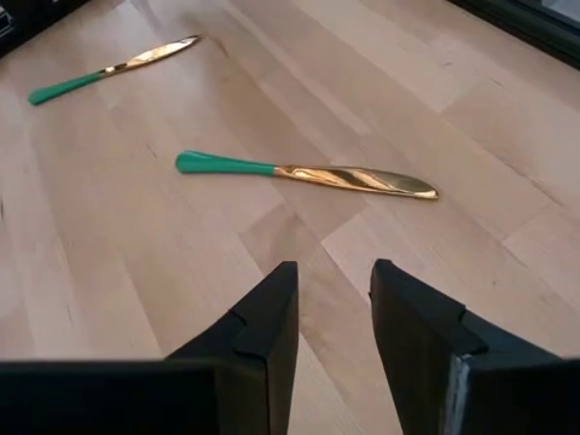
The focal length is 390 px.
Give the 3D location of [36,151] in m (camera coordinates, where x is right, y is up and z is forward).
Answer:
(-0.280, 0.073, 0.439)

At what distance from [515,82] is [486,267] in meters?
0.16

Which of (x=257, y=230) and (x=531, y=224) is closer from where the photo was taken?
(x=531, y=224)

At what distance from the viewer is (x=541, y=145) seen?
0.903ft

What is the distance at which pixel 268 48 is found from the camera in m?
0.41

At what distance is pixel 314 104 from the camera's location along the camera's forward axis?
1.165ft

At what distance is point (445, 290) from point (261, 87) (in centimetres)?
25.5

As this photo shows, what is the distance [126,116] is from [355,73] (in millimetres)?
246

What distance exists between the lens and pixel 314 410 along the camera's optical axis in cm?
23.7

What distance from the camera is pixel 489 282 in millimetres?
242

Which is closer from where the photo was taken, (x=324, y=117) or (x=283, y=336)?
(x=283, y=336)

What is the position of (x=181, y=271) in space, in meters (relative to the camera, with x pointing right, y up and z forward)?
(-0.085, -0.042, 0.312)

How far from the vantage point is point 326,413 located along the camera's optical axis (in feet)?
0.77

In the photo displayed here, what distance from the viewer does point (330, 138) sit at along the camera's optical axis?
331 millimetres

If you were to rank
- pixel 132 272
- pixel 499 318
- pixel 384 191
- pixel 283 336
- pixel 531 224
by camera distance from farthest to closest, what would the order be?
pixel 132 272 → pixel 384 191 → pixel 531 224 → pixel 499 318 → pixel 283 336

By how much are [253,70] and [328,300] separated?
0.829 ft

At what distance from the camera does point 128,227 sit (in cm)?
34.9

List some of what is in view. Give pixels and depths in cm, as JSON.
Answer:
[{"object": "knife", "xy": [311, 173], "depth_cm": 31.7}]
